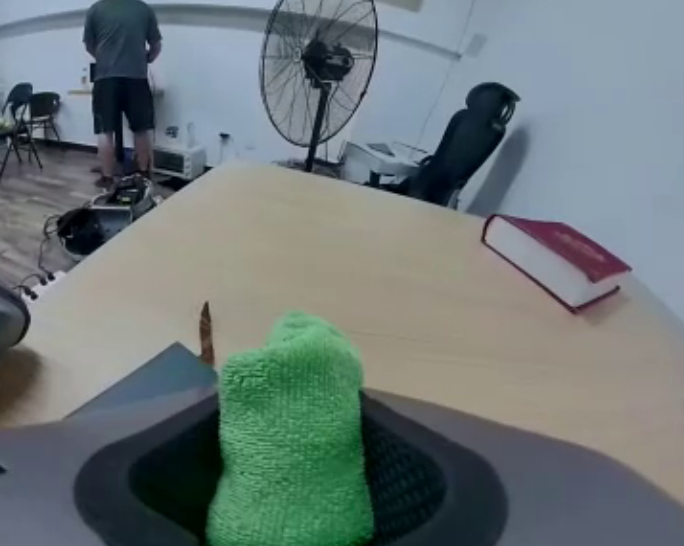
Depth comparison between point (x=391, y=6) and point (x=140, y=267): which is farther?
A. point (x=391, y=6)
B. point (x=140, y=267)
A

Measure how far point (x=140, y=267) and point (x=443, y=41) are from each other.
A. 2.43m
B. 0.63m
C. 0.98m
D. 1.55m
A

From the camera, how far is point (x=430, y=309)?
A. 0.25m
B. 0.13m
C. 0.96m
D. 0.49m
A

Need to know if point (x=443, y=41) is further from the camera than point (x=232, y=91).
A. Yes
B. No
B

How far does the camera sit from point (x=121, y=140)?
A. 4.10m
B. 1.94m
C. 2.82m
B

